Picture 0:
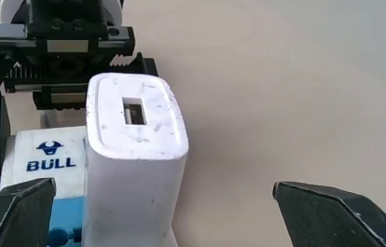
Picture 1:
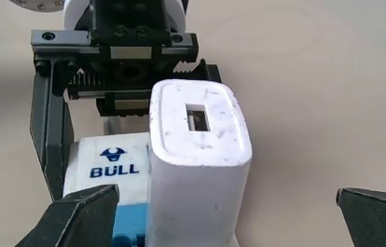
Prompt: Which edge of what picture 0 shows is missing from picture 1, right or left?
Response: right

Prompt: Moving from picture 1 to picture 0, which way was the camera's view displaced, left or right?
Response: right

